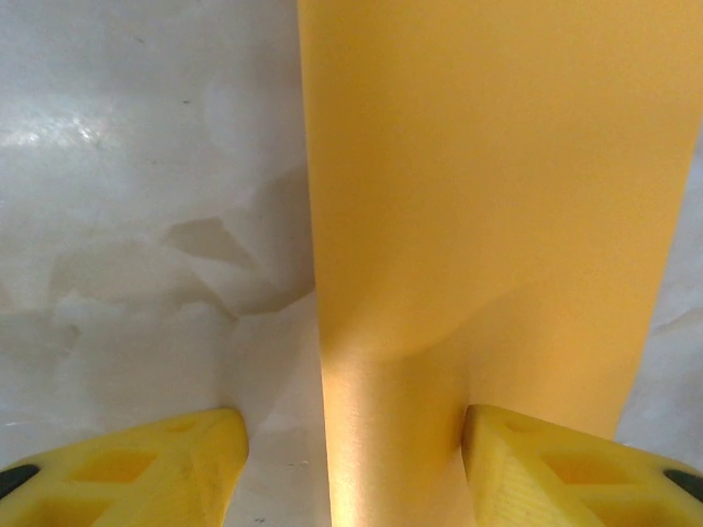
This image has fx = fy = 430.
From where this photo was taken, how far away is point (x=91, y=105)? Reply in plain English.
The estimated depth of point (x=91, y=105) from the camera is 63 mm.
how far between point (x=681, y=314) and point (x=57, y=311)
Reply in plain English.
The distance of point (x=681, y=314) from point (x=57, y=311) is about 149 mm.
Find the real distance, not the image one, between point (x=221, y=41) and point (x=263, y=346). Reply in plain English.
A string stretched from point (x=221, y=41) to point (x=263, y=346) would measure 54 mm.
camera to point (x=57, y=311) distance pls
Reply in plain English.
Point (x=57, y=311) has a depth from the camera of 72 mm.
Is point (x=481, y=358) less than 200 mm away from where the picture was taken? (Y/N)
Y
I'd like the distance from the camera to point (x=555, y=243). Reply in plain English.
Seen from the camera, point (x=555, y=243) lies at a depth of 92 mm.
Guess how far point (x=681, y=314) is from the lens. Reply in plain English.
Measured from the camera, point (x=681, y=314) is 118 mm away.
